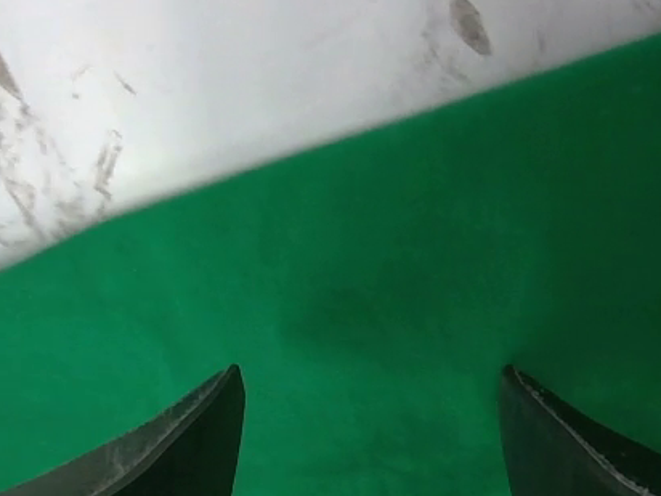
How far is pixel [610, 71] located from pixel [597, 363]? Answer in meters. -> About 0.063 m
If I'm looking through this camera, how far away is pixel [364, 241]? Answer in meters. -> About 0.151 m
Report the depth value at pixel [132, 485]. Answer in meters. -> About 0.083 m
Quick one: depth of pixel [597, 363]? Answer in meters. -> About 0.138 m
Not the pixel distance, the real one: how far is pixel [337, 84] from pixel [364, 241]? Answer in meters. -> About 0.036 m
